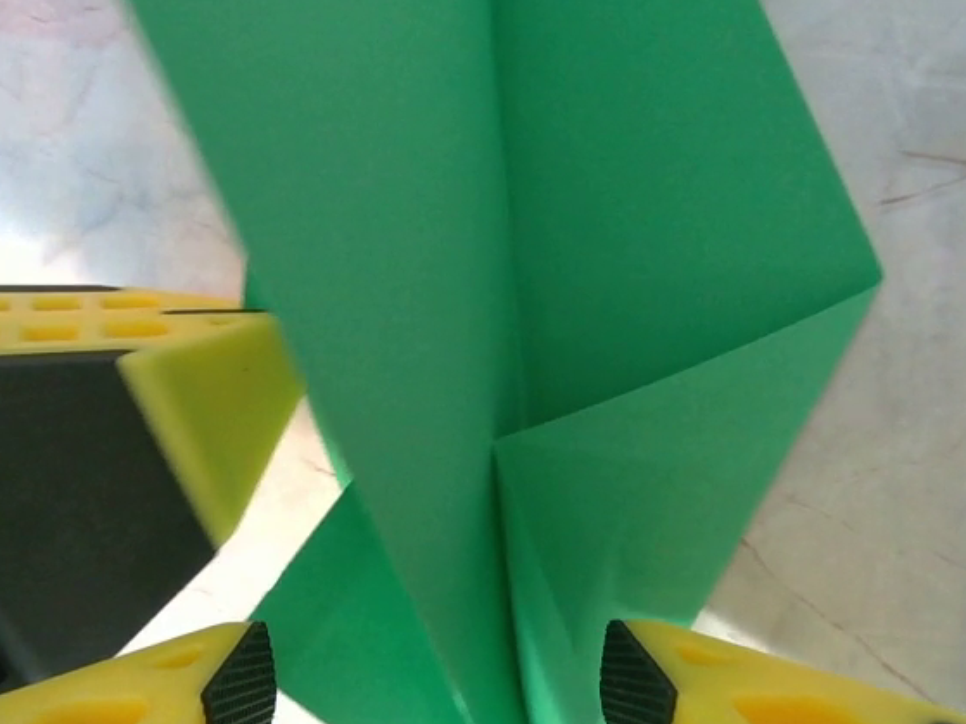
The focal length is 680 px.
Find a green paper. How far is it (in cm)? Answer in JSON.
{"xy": [546, 223], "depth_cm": 9.9}
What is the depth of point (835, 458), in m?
0.08
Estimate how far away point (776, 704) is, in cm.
6.8
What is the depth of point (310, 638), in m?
0.11
